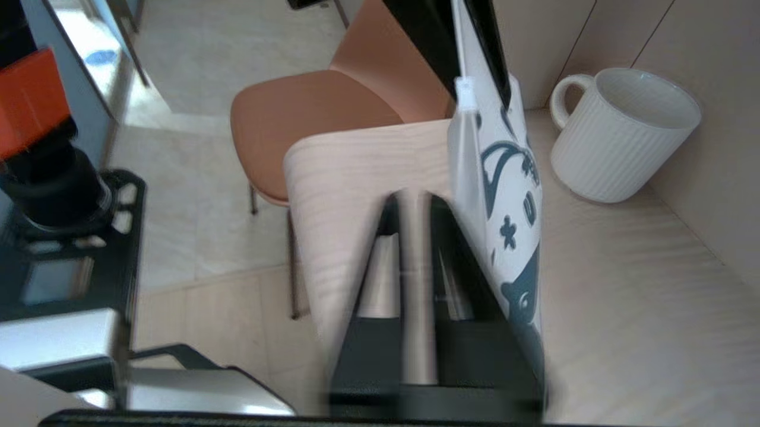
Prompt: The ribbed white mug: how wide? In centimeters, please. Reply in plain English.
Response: The ribbed white mug is roughly 12 cm across.

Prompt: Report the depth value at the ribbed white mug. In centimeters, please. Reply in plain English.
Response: The ribbed white mug appears at a camera distance of 31 cm.

